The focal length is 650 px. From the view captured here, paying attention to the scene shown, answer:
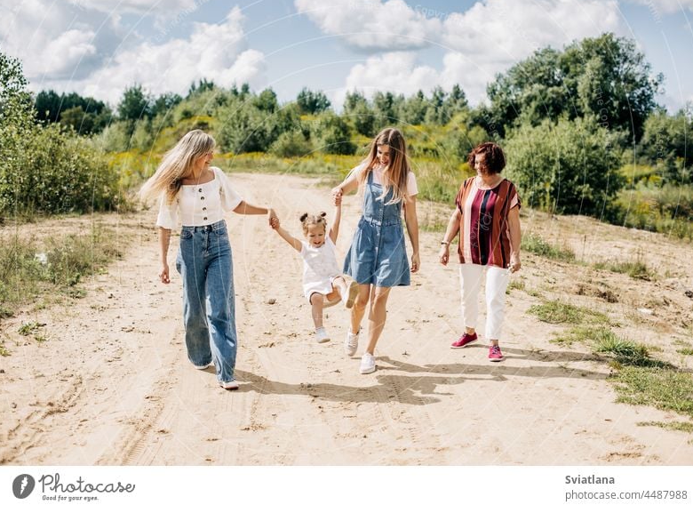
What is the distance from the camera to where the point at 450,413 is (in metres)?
5.16

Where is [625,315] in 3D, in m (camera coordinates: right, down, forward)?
(3.49, 0.78, 8.13)

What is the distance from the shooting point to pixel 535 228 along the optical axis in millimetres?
14710

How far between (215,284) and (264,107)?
1221 centimetres

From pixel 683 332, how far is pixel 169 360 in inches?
233

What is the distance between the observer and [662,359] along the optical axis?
647 cm

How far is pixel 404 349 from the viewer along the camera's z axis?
6.68m

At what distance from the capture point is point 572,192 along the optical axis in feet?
56.5

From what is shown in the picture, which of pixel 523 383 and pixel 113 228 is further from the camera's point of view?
pixel 113 228

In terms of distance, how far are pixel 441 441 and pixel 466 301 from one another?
6.90ft

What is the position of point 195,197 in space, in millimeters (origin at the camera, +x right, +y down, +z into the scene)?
(-1244, -452, 5381)

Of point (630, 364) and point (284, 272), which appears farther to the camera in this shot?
point (284, 272)

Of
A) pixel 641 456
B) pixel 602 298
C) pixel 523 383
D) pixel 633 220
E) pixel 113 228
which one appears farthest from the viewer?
pixel 633 220

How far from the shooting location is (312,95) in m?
10.3

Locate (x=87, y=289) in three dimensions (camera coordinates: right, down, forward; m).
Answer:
(-3.26, 0.46, 8.21)

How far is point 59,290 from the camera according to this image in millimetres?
7946

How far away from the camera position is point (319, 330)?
628cm

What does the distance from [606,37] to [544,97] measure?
139 inches

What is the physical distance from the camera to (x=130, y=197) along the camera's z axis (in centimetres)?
1517

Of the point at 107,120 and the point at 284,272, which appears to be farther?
the point at 107,120

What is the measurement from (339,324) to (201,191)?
9.23 feet

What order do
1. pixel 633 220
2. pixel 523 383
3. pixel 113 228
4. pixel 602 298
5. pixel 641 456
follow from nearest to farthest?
pixel 641 456, pixel 523 383, pixel 602 298, pixel 113 228, pixel 633 220

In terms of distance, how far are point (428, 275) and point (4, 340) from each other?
5.58 m
